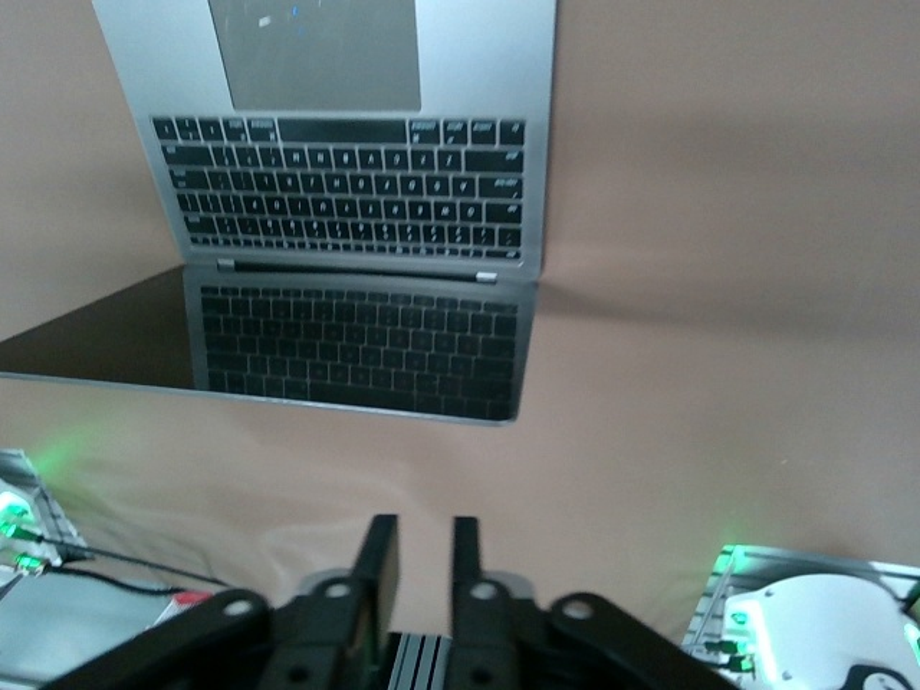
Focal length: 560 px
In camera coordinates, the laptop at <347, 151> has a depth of 39 cm.
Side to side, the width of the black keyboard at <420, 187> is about 10 cm.
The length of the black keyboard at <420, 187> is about 27 cm.
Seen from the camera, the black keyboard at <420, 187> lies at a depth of 40 cm.
